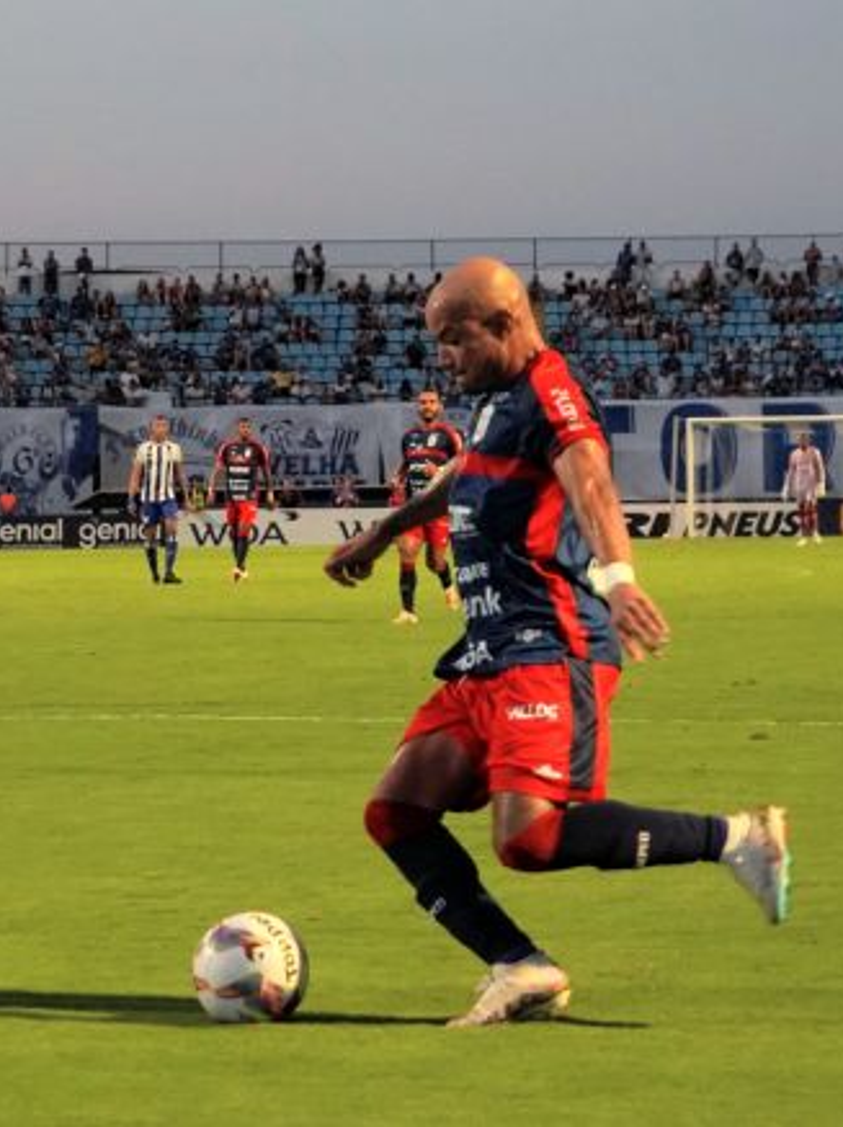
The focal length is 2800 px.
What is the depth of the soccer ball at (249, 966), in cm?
746.9
